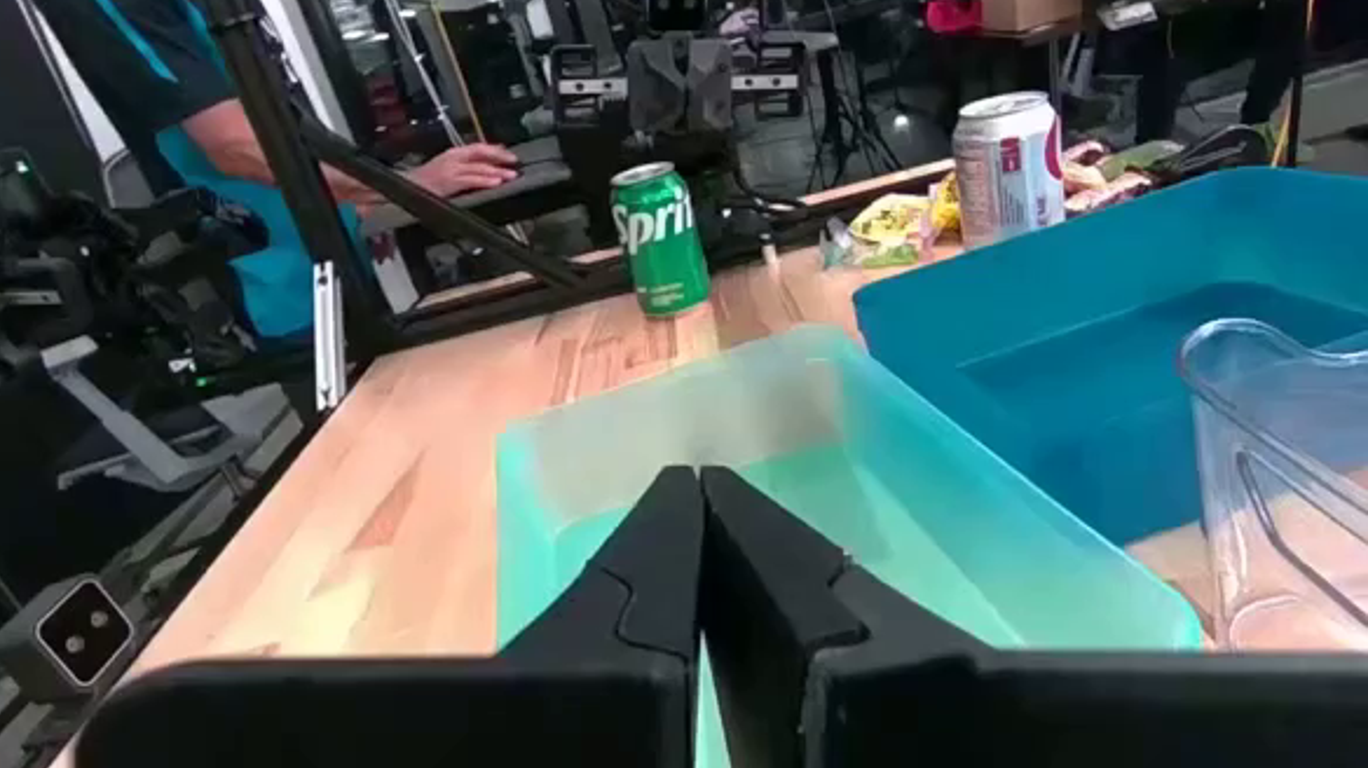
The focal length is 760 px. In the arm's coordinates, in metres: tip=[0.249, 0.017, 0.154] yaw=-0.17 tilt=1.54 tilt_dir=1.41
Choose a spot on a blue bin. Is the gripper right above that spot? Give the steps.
Blue bin: pixel (1031, 331)
Where the gripper would land: below the image
Offset right in the image ≈ 0.195 m
Offset up in the image ≈ 0.337 m
Image right, in the arm's axes = (cos(yaw), sin(yaw)) = (cos(-0.17), sin(-0.17)) = (0.986, -0.169)
Image up, in the arm's axes = (-sin(yaw), cos(yaw)) = (0.169, 0.986)
Move = offset right × image right + offset up × image up = 0.195 × (0.986, -0.169) + 0.337 × (0.169, 0.986) = (0.249, 0.299) m
Target = tip + move = (0.249, 0.017) + (0.249, 0.299) = (0.498, 0.316) m
Distance to move = √(0.249² + 0.299²) = 0.389 m
Lined up (within 0.02 m)? 0.389 ≥ 0.02, so no
